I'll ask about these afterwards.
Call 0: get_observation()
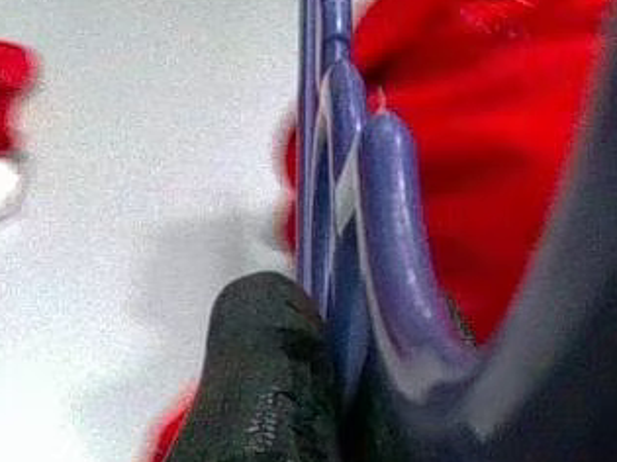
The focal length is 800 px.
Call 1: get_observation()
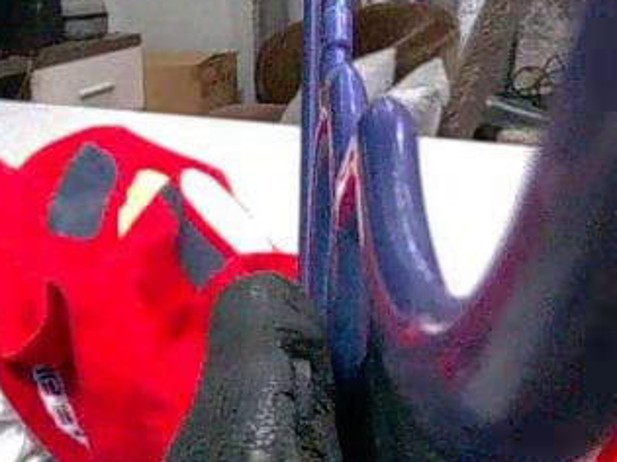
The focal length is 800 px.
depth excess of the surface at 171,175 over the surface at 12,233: 5 centimetres
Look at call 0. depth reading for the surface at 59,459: 26 centimetres
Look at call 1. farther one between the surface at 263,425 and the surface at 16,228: The surface at 16,228
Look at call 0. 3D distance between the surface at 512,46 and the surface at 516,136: 3 centimetres
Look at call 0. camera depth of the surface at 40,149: 44 centimetres
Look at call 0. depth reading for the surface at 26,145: 45 centimetres
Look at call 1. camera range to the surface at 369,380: 7 centimetres
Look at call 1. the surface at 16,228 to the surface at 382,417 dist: 33 centimetres
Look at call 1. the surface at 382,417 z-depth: 7 centimetres
